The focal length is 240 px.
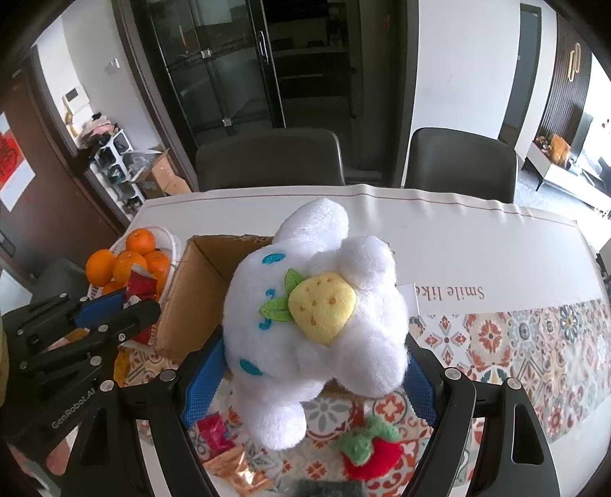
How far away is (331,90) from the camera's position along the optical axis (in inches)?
45.32

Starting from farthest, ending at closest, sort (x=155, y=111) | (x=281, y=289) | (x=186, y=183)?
(x=186, y=183) → (x=155, y=111) → (x=281, y=289)

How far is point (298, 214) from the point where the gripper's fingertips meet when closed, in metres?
0.067

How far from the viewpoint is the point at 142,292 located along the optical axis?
0.131 meters

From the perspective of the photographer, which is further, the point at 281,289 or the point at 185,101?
the point at 185,101

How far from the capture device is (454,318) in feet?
1.052

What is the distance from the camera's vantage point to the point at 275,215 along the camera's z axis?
1.579 feet

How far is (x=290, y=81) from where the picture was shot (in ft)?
3.642

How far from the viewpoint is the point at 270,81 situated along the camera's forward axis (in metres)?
0.994

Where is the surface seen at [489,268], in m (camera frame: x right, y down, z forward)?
(0.347, 0.010, 0.356)

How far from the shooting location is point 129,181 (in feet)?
3.971

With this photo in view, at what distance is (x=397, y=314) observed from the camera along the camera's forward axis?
3.29 inches

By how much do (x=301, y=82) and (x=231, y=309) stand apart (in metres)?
1.508

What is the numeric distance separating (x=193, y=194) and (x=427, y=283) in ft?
1.934

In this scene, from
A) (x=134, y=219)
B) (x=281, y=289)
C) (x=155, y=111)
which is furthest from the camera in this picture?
(x=155, y=111)

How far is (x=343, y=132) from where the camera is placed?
4.571 ft

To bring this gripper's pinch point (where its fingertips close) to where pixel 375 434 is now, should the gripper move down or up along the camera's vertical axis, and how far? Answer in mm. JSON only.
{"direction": "down", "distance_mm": 158}

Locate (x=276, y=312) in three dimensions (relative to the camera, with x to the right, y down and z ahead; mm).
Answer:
(-13, 19, 91)

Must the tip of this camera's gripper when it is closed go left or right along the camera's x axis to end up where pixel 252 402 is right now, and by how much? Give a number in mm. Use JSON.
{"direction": "left", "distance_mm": 29}

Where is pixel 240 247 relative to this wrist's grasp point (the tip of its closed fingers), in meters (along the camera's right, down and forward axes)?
(-0.080, -0.054, 0.136)

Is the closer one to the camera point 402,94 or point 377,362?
point 377,362

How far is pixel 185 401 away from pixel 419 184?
60.2 cm

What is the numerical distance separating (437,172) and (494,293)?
1.077ft

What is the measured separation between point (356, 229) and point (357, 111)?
121.4 cm

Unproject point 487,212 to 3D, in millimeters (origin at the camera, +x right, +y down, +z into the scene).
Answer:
(418, -119, 428)

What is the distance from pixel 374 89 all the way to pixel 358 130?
32.3 cm

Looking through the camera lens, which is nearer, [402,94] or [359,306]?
[359,306]
